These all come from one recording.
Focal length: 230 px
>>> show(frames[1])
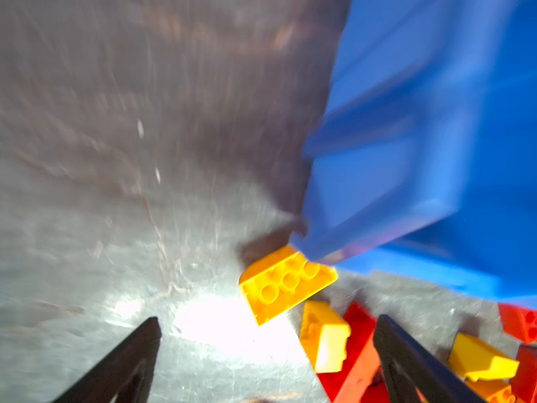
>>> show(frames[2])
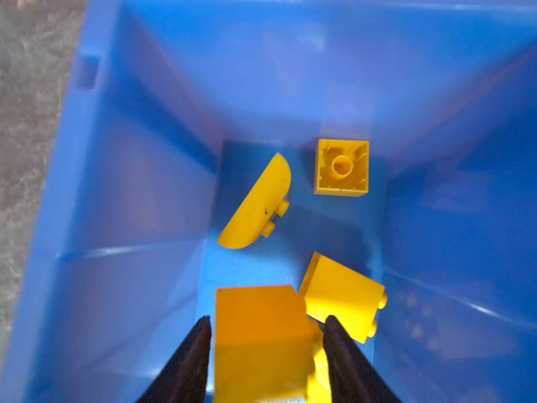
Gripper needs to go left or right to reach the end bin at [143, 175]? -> left
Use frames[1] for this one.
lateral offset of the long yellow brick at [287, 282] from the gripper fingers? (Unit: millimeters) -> 15 millimeters right
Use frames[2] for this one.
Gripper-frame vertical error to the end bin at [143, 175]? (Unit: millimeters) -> 54 millimeters up
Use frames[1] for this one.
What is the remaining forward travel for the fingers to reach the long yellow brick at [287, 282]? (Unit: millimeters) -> about 51 millimeters
